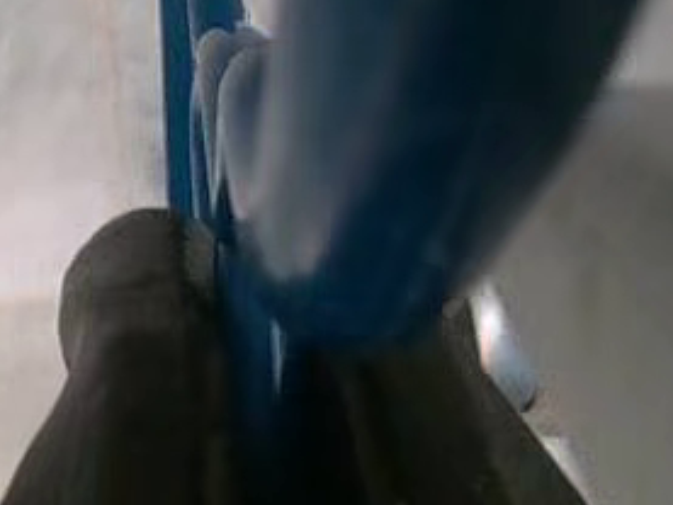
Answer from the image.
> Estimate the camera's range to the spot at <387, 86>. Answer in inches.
2.8
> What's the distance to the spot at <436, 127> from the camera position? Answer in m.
0.072
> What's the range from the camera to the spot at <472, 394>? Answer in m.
0.073
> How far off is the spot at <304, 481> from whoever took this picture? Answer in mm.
73
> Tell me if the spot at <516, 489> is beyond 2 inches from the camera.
Yes.
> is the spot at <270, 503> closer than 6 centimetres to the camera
No.
